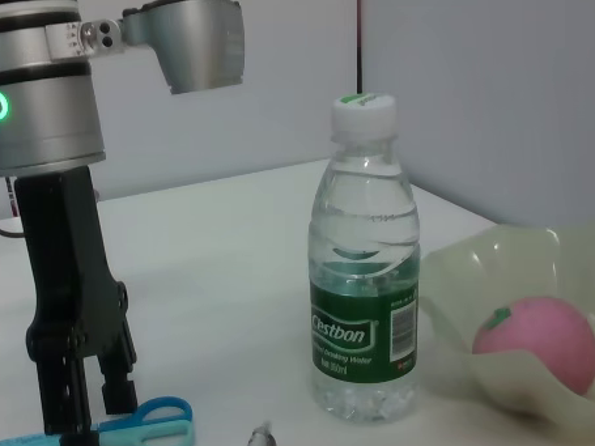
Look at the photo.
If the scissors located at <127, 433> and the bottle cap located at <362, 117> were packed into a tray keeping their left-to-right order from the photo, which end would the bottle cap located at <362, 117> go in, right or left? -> right
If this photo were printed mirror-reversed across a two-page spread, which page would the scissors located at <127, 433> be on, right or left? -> right
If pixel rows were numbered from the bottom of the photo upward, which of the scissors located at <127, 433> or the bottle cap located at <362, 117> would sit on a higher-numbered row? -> the bottle cap
